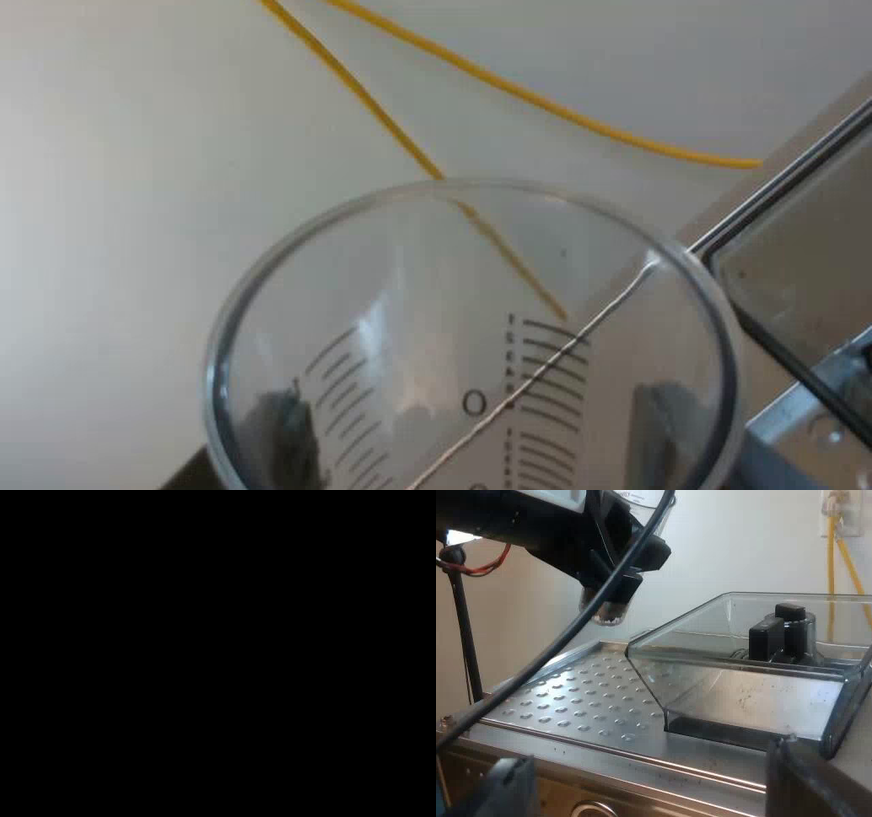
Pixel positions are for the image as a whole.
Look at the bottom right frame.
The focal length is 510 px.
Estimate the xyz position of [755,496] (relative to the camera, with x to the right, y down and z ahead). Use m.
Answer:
(0.210, -0.324, 1.082)

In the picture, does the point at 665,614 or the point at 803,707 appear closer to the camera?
the point at 803,707

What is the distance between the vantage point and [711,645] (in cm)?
38.9

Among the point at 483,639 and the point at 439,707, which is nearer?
the point at 483,639

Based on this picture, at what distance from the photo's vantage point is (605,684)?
424mm

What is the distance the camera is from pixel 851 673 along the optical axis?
9.95 inches

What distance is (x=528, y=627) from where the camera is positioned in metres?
1.56

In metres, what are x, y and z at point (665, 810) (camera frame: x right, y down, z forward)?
(0.006, 0.080, 0.261)

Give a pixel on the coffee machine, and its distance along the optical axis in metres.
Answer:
(576, 700), 0.394 metres

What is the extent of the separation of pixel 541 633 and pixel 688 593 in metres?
0.53

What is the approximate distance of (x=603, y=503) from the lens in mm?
318

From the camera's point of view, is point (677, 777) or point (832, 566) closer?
point (677, 777)

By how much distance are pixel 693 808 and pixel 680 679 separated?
0.257 ft

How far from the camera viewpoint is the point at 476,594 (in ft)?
5.34

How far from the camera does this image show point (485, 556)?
156.1 cm

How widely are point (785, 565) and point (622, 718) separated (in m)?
0.82

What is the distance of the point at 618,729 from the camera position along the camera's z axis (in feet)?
1.11

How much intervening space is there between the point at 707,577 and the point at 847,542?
304mm
